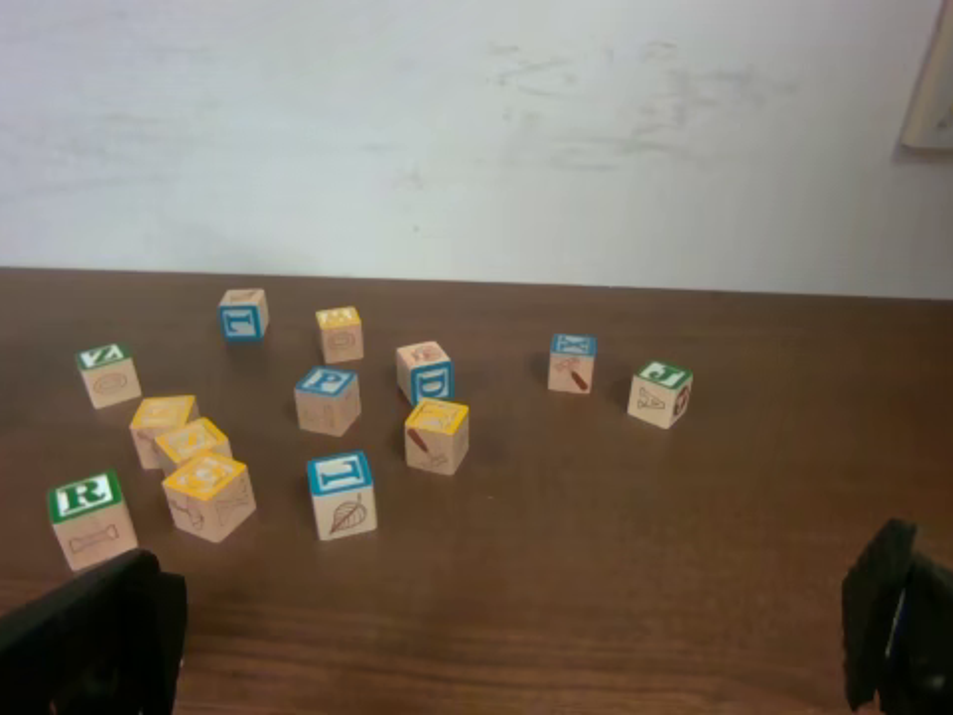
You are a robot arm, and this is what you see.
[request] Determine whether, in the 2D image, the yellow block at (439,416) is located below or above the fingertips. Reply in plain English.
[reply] In the 2D image, the yellow block at (439,416) is above the fingertips.
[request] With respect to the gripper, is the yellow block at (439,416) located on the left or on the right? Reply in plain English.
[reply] The answer is left.
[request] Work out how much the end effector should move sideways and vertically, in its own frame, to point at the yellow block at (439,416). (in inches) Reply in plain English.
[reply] It's 1.0 in left and 4.6 in down.
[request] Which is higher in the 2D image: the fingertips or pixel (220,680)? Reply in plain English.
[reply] In the 2D image, the fingertips appear higher than pixel (220,680).
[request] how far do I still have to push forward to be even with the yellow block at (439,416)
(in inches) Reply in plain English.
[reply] Approximately 10.0 in.
